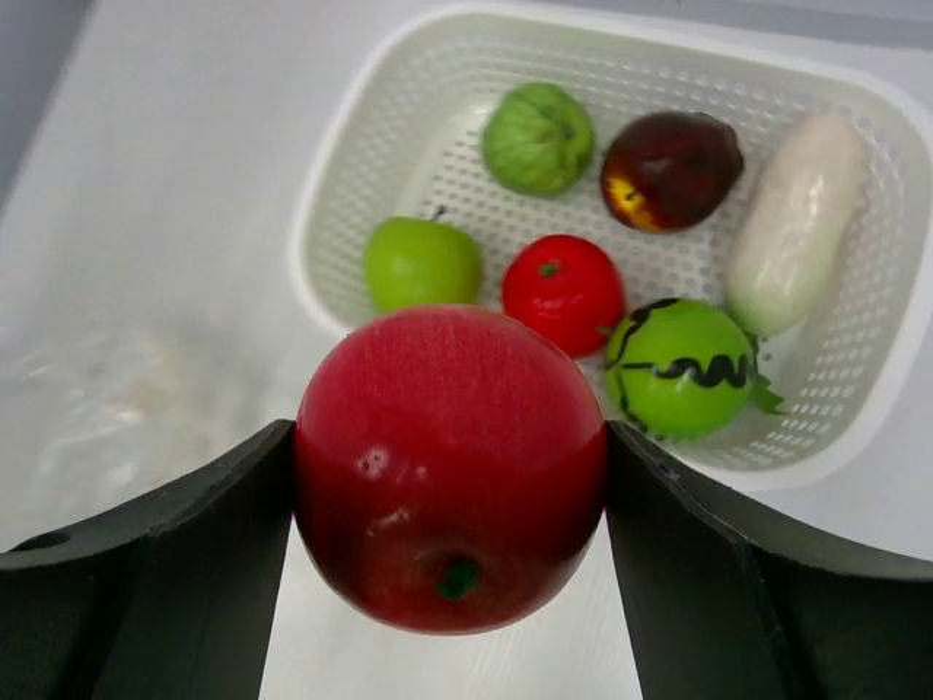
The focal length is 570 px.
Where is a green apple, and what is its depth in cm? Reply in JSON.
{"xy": [423, 261], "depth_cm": 35.4}
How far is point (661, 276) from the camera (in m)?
0.392
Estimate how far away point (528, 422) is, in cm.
11.7
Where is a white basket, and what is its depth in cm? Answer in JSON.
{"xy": [400, 153], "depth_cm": 42.7}
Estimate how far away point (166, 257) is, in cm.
49.4
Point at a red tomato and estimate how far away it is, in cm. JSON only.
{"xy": [561, 288], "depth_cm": 33.6}
